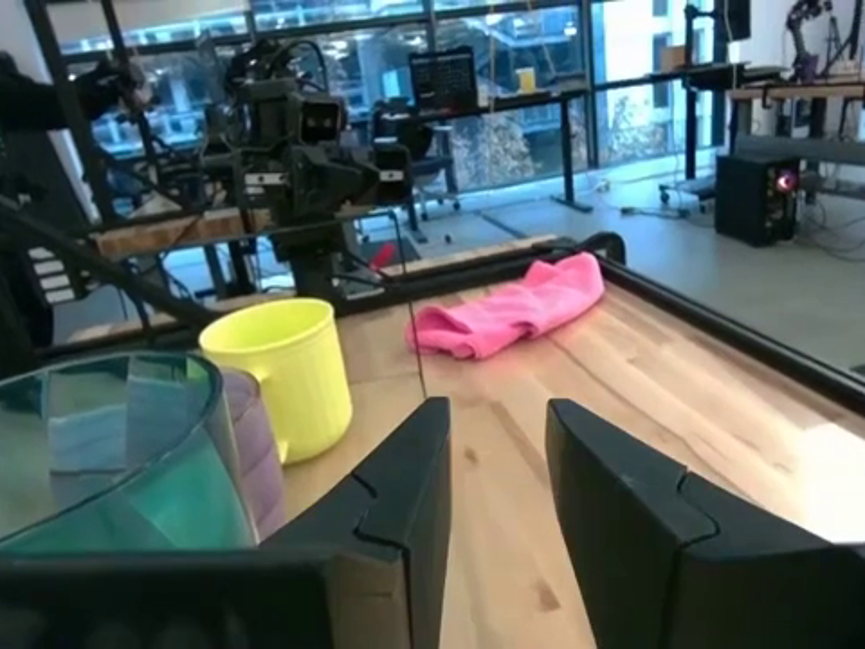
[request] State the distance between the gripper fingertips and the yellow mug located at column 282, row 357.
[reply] 0.273 metres
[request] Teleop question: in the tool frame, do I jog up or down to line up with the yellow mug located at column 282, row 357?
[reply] down
